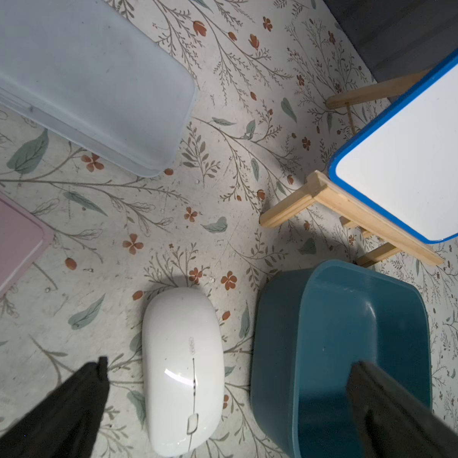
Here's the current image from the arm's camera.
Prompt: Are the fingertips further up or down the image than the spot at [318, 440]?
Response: up

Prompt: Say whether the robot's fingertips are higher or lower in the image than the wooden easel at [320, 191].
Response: lower

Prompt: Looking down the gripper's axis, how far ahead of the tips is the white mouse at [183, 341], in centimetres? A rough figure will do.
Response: 6

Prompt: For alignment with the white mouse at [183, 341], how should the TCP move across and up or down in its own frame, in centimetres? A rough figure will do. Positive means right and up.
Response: (-3, -6)

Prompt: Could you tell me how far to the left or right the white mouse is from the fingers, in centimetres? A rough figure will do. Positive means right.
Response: -3

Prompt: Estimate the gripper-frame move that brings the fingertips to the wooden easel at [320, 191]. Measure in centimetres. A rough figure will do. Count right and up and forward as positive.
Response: (7, 2, 12)

